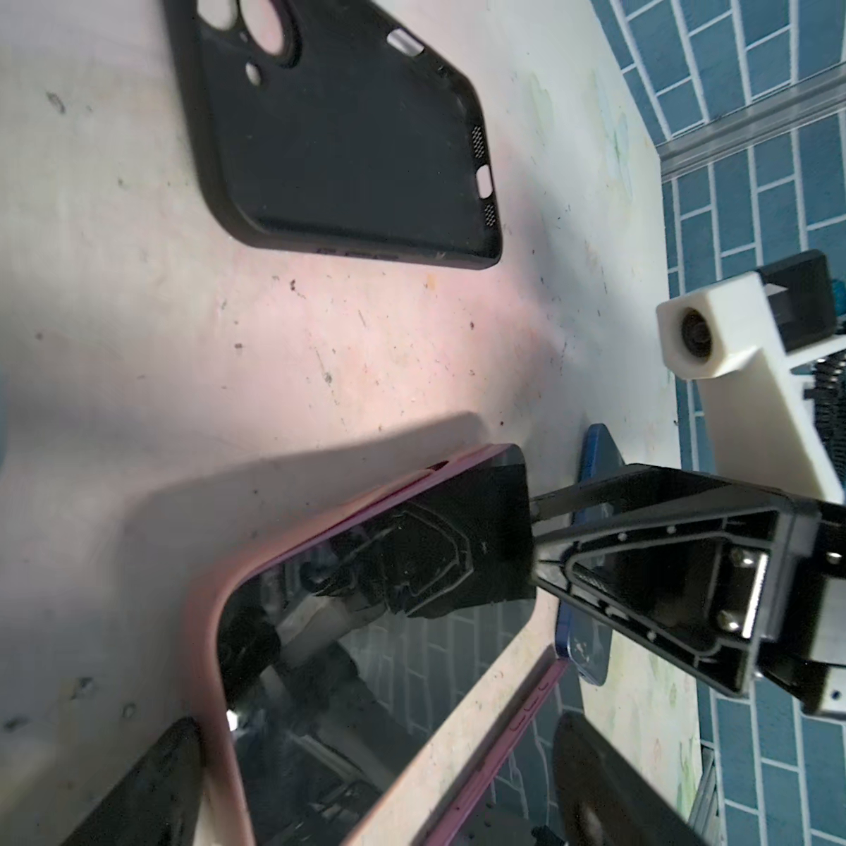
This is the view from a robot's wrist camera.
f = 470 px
For the fingers to point straight at the black case near (340, 154), how much horizontal and vertical travel is needed, in cm?
Answer:
left by 0.9cm, then up by 10.2cm
Is the blue-edged phone near (580, 636) left or right of the robot hand?
Answer:
right
Across and up/down, how far is the pink phone case near (199, 618) from where the TCP is pointing, in cm?
Answer:
left by 3.6cm, then up by 1.5cm
Please tell me the depth of the black case near (340, 154) as seen from the camera. Measure in cm.
Answer:
14.9cm
